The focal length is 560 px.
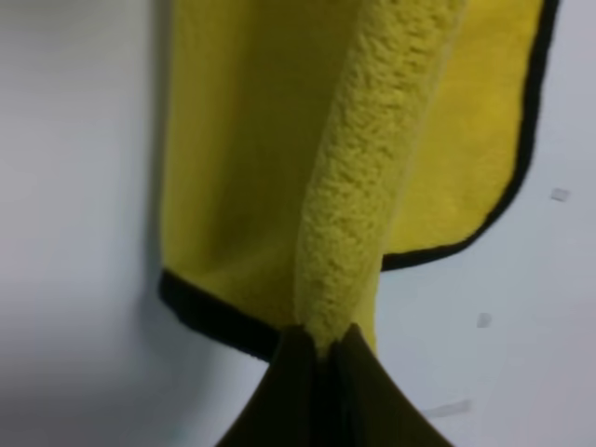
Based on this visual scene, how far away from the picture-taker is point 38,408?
8.10 inches

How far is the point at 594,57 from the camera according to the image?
0.784 ft

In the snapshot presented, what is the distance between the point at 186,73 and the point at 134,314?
3.52 inches

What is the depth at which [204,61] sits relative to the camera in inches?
7.15

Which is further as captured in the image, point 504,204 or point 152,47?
point 504,204

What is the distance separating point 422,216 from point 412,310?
45 mm

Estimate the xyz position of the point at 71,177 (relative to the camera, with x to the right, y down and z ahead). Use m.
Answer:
(-0.074, -0.016, 0.186)

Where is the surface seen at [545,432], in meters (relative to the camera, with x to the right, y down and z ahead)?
(0.136, 0.112, 0.309)

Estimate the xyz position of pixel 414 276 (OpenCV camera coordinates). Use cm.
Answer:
(5.2, 2.1, 24.5)

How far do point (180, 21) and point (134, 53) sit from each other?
0.018m

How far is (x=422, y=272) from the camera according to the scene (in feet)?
0.805

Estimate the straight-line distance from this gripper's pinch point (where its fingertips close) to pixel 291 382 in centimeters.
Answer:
2.7

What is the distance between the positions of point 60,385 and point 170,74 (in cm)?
11.8

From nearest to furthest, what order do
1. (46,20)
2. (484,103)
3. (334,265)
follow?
(334,265)
(46,20)
(484,103)

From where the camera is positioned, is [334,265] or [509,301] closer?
[334,265]

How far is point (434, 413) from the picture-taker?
0.084 meters

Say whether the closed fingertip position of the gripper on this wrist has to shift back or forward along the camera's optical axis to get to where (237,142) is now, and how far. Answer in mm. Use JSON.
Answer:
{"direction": "forward", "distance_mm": 72}

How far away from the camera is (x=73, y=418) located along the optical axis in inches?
8.33

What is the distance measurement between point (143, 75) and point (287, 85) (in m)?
0.046

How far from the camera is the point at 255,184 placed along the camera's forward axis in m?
0.192

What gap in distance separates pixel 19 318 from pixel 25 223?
0.111ft

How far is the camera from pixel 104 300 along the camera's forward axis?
20.2cm

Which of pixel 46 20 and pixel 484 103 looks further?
pixel 484 103

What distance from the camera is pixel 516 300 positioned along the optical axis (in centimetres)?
27.0

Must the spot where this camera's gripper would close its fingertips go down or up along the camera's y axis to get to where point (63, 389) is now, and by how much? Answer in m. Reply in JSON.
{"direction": "down", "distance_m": 0.029}

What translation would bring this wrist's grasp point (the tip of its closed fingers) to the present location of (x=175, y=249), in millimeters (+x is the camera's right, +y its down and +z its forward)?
(-46, -23, 74)

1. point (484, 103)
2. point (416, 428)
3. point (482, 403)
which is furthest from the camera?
point (482, 403)
